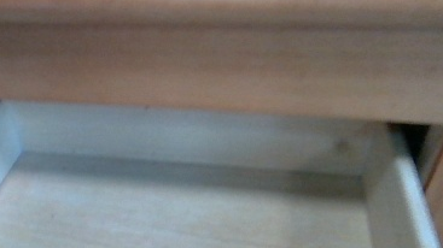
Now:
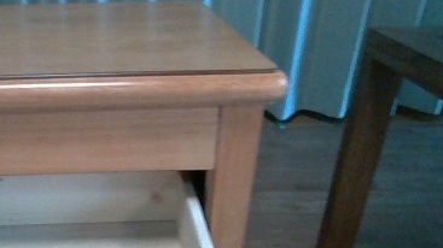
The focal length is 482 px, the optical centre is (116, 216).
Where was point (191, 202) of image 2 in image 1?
[402, 165]
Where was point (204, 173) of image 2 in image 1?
[430, 127]
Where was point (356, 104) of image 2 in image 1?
out of view
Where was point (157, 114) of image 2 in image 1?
[387, 40]
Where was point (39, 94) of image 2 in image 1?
[218, 4]
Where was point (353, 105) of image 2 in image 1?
out of view
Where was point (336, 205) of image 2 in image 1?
out of view
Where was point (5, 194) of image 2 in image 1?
[151, 124]
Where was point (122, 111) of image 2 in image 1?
[334, 33]
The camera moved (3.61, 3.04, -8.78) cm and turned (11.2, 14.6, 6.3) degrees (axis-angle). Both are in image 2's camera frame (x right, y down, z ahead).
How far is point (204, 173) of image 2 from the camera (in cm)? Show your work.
Match in image 1: (430, 127)
Lens distortion: too large to triangulate
Depth by eye: about 47.0 cm
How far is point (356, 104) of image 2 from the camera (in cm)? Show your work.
Match in image 1: out of view, so can't triangulate
Depth by eye: about 69.8 cm
